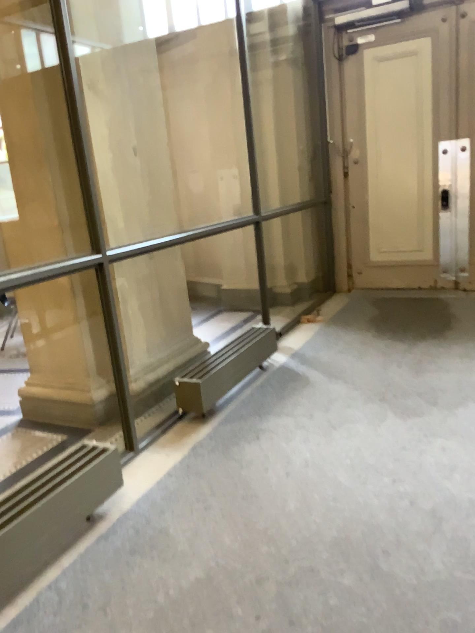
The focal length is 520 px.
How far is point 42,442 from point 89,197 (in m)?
1.61

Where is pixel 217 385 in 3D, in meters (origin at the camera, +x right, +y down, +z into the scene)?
(-0.13, 0.46, 3.38)

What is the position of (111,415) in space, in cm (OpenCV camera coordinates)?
(-84, 67, 346)

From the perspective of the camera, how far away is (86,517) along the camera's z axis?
2.34 meters

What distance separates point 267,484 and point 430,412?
46.5 inches

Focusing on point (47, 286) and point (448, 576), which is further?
point (47, 286)

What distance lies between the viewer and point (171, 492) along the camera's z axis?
2.56 meters

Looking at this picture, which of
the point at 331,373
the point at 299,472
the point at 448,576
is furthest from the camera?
the point at 331,373

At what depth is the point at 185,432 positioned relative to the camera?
316cm

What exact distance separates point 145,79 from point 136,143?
0.47 m

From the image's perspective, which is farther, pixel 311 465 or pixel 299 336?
pixel 299 336

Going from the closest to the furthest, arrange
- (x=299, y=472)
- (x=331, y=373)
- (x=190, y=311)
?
(x=299, y=472) < (x=331, y=373) < (x=190, y=311)

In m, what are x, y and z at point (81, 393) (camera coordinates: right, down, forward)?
(-1.06, 0.53, 3.53)

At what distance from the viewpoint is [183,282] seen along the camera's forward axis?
4184mm

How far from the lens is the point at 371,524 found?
86.0 inches

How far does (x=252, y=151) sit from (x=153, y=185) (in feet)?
3.26

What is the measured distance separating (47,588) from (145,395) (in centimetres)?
166

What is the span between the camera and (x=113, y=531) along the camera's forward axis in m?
2.31

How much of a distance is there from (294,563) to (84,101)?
2719mm

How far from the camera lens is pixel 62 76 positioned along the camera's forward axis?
10.1 ft

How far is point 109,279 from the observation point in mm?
2740

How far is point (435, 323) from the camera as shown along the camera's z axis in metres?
4.84

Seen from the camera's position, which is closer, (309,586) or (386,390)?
(309,586)
